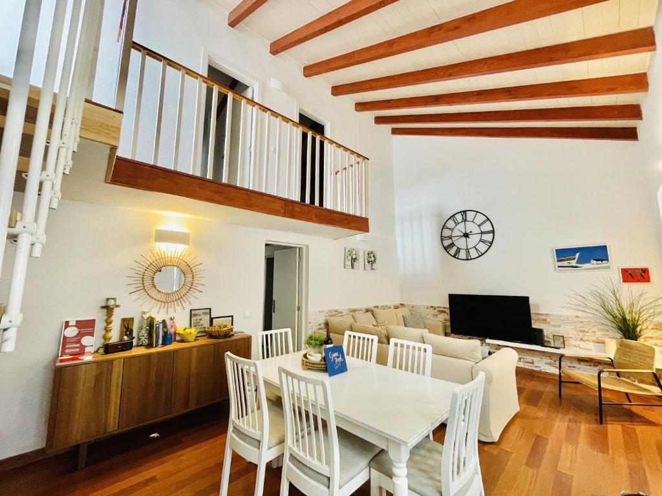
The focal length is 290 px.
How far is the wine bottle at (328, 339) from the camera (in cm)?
263.5
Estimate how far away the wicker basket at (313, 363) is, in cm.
248.6
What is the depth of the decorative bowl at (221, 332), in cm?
340.6
